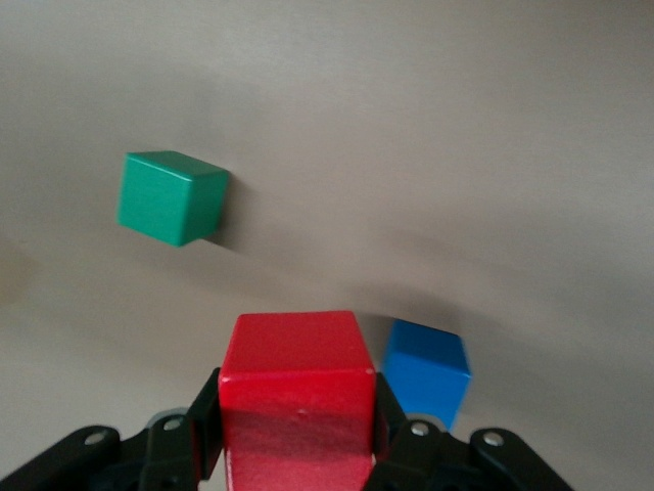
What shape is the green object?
Roughly a cube
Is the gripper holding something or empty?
The gripper is holding a block between its fingers.
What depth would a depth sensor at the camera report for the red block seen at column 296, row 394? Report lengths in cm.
12.6
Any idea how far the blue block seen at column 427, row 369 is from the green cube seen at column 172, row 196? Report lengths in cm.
19.1
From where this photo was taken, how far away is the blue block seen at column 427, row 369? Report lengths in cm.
24.3
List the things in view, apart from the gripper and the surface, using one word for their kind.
Blocks
